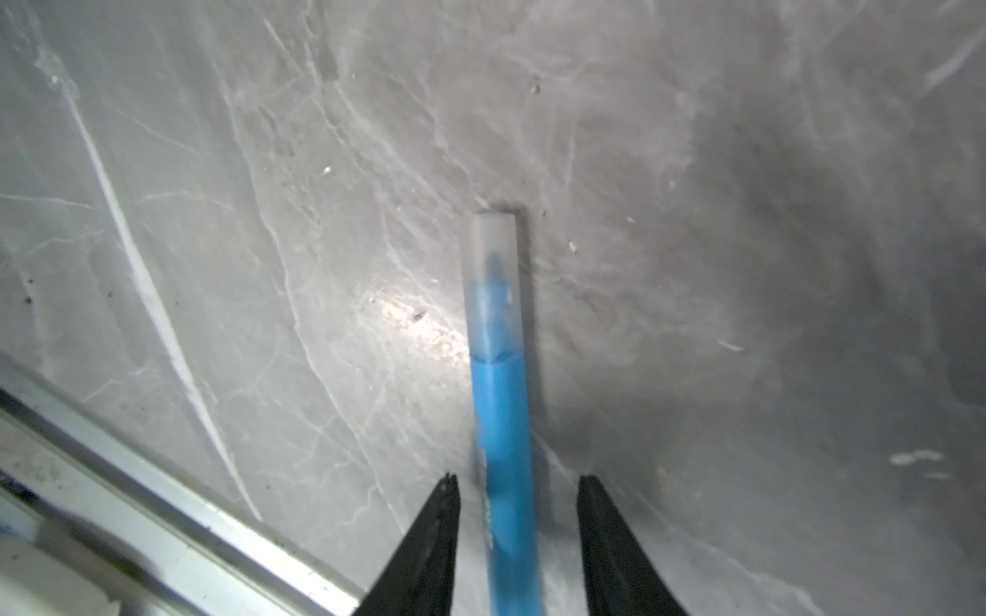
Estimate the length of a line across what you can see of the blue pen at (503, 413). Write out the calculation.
True size ≈ 1.4 cm
Opposite edges: (476, 416), (528, 412)
Size in the image = √((528 - 476)² + (416 - 412)²) = 52 px
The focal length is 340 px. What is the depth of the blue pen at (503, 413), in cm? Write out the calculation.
Depth = focal length · true size / size in the image = 340 · 1.4 / 52 = 9.2 cm
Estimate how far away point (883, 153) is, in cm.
8.3
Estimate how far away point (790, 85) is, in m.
0.08
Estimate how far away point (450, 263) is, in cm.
10.1
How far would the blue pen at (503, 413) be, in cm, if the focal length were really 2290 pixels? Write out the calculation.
Depth = focal length · true size / size in the image = 2290 · 1.4 / 52 = 61.7 cm
